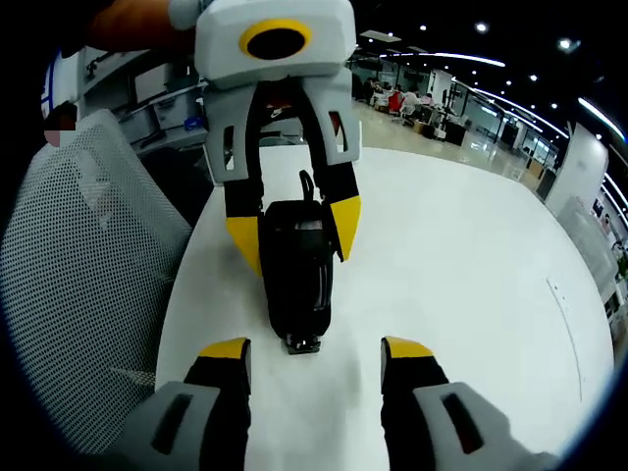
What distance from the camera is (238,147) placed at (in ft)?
0.354

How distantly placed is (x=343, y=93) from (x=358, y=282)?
0.161 metres

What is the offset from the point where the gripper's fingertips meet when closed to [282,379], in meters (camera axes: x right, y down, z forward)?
(-0.030, 0.040, 0.004)

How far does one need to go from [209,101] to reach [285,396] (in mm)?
204

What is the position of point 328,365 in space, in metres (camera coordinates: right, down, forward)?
(0.008, 0.094, 0.139)

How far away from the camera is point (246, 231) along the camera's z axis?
0.411 feet

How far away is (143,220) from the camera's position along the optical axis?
0.561ft

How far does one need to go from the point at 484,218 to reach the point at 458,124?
15.049 feet

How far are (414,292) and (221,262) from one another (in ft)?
0.663

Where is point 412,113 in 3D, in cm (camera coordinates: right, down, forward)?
(204.9, -277.4, 348.7)

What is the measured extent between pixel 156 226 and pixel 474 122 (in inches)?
255.77

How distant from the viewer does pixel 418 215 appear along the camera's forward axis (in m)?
0.282

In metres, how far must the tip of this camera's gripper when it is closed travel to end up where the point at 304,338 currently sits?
0.018

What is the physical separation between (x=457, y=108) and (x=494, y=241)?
5.799 m

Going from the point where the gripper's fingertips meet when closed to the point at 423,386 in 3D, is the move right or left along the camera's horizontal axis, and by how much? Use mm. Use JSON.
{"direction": "right", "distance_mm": 36}

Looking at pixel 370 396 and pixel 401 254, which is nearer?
pixel 370 396

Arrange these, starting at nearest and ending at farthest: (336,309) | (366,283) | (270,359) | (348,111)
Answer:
(348,111) < (270,359) < (336,309) < (366,283)

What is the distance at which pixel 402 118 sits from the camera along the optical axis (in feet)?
12.103

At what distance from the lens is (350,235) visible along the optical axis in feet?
0.463

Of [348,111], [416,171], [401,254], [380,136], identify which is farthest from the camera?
[380,136]

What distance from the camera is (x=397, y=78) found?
13.276ft

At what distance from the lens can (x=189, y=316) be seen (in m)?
0.156

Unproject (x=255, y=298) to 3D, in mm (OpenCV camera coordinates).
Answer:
(-55, 51, 177)

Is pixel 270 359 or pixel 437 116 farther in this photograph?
pixel 437 116

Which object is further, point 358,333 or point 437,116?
point 437,116

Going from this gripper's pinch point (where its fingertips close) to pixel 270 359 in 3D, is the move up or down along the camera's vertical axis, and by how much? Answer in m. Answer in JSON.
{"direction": "down", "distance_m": 0.029}

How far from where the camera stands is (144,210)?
0.565 feet
